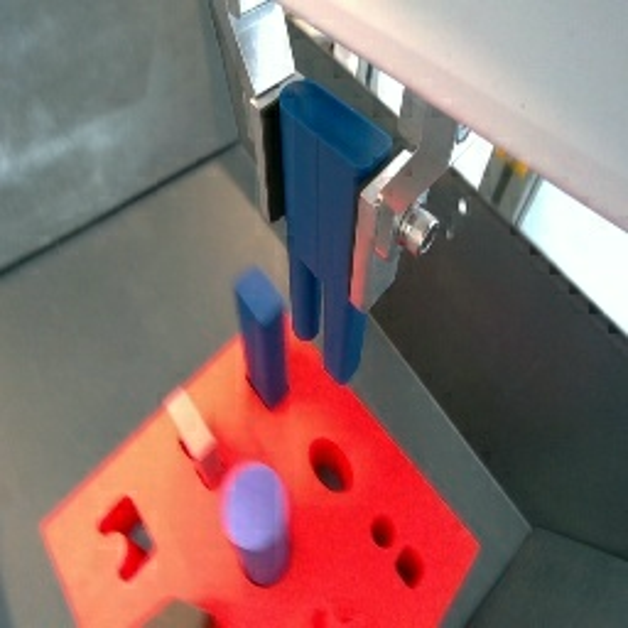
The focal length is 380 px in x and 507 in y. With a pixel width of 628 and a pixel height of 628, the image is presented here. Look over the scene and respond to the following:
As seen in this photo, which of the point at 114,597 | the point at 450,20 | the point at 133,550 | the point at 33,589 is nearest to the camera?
the point at 450,20

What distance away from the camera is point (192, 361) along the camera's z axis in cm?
39.7

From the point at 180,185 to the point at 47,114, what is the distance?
0.518ft

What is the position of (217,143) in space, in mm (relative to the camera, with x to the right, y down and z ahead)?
(-125, -179, 533)

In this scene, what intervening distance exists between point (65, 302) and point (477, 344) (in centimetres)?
43.0

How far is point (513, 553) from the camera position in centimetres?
32.5

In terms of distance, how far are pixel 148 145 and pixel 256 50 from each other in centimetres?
42.9

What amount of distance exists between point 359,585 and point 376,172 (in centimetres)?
23.4

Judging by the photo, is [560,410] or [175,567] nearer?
[175,567]

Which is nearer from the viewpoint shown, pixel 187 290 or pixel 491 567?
pixel 491 567

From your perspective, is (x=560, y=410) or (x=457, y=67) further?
(x=560, y=410)

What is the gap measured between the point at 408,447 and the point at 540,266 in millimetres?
166

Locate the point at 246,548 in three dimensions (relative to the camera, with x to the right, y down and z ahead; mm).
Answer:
(-29, 86, 186)

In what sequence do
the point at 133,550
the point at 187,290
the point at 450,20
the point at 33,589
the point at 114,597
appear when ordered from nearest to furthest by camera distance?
the point at 450,20
the point at 114,597
the point at 133,550
the point at 33,589
the point at 187,290

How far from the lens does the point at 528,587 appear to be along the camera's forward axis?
29.5cm

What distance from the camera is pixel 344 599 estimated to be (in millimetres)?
264

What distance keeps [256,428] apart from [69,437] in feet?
0.617

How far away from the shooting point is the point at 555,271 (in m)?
0.273

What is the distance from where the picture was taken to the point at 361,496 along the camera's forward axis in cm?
29.4

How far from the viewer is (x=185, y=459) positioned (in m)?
0.303

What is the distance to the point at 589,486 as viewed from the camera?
28.7 centimetres

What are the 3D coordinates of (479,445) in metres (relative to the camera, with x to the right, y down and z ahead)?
(0.162, 0.092, 0.356)

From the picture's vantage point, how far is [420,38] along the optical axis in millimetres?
72
